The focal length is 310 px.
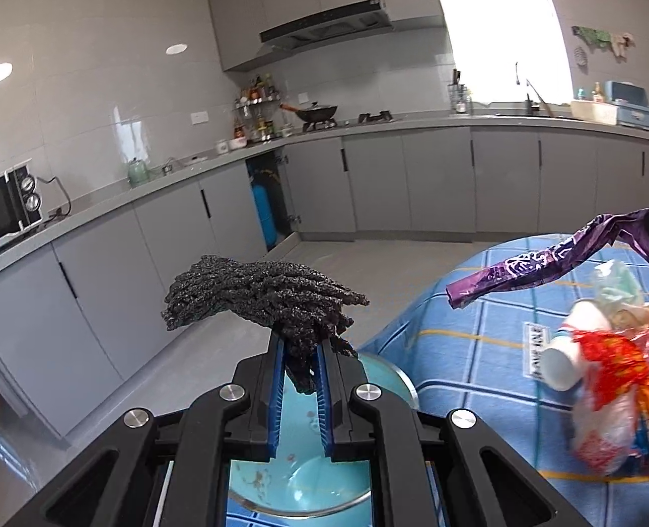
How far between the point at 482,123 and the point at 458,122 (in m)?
0.144

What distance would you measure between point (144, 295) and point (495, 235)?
1973 mm

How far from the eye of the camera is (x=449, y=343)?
326 millimetres

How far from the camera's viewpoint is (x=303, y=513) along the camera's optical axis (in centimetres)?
19.1

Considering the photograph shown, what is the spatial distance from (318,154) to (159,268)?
1257 millimetres

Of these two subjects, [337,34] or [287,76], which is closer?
[337,34]

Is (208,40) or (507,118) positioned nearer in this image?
(507,118)

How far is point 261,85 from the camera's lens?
7.527 ft

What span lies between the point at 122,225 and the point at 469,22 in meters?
2.559

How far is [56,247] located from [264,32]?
1.945 m

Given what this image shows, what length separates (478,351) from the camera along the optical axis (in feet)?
0.995

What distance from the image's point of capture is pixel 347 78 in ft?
7.032

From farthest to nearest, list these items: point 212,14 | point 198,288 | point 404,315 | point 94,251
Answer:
1. point 212,14
2. point 94,251
3. point 404,315
4. point 198,288

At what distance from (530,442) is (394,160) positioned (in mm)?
1810

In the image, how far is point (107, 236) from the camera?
3.183ft

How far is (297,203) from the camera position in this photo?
221.6 cm

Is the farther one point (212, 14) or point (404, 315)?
point (212, 14)

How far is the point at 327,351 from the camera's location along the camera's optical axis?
101mm

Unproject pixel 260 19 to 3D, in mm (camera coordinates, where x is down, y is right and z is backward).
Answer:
(-1874, -449, -1803)

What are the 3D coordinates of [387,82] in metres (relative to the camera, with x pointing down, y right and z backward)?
(-1.369, 0.510, -2.046)

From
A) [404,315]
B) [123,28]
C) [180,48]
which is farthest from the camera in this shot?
[180,48]

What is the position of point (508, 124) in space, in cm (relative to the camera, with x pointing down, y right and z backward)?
(-77.4, 106.3, -141.1)

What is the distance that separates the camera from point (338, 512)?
0.192 metres
